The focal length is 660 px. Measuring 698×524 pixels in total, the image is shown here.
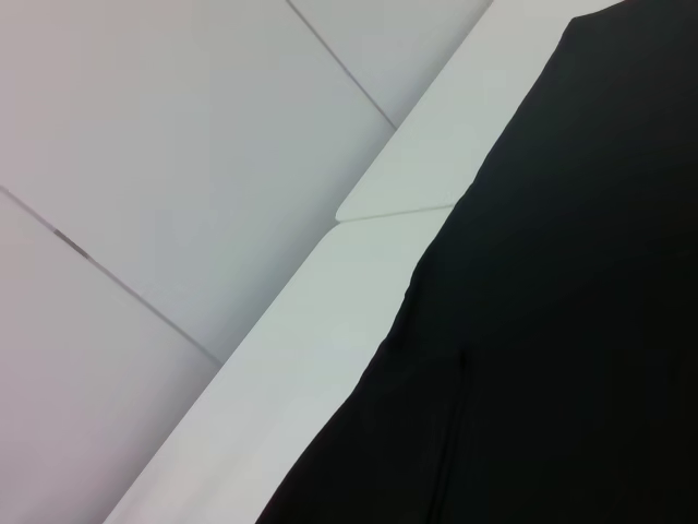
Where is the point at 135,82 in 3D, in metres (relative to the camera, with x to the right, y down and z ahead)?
(-0.245, -0.203, 0.745)

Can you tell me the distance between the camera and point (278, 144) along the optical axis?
0.834 metres

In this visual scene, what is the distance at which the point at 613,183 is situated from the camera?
46.6cm

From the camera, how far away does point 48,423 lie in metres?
0.718

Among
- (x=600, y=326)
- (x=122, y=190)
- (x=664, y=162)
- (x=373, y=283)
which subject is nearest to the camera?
(x=600, y=326)

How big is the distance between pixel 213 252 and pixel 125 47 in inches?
9.76

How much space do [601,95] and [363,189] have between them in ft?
1.071

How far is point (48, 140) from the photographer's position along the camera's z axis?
2.313 feet

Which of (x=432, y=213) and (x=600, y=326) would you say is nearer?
(x=600, y=326)

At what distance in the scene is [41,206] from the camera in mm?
707

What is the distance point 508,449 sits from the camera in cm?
36.6

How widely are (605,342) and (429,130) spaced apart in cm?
47.8

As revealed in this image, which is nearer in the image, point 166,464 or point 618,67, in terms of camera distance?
point 618,67

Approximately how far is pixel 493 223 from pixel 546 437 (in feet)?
0.739

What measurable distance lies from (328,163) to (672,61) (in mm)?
449

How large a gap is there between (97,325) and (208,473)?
9.61 inches

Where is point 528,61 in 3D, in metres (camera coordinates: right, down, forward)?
(0.189, -0.222, 0.728)

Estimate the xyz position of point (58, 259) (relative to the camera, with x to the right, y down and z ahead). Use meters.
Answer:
(-0.320, -0.006, 0.718)

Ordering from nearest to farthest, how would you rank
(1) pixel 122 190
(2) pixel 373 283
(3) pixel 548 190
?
(3) pixel 548 190 < (2) pixel 373 283 < (1) pixel 122 190

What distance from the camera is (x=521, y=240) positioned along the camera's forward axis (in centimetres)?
49.5

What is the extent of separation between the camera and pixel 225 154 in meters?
0.800

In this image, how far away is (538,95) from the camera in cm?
64.7

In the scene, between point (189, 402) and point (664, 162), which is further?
point (189, 402)
